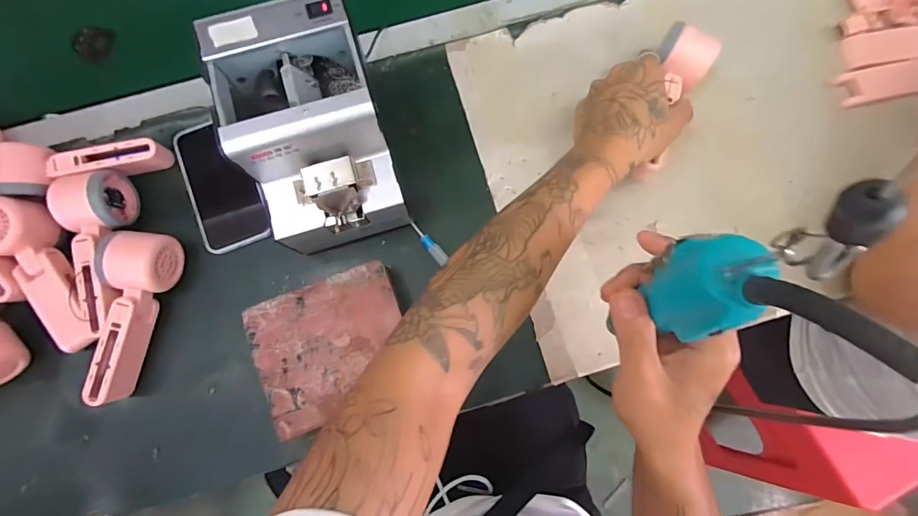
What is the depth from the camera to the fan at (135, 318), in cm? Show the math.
Edge pixels: (116, 230), (126, 398)
True size across the view: about 16.5 cm
Apparent size = sqrt((126 - 116)^2 + (398 - 230)^2) = 168 px
Focal length: about 430 px
Depth = focal length * true size / apparent size = 430 * 16.5 / 168 = 42.2 cm
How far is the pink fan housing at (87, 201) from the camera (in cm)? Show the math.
Edge pixels: (48, 210), (138, 193)
True size across the view: about 9.5 cm
Apparent size = sqrt((138 - 48)^2 + (210 - 193)^2) = 92 px
Depth = focal length * true size / apparent size = 430 * 9.5 / 92 = 44.4 cm
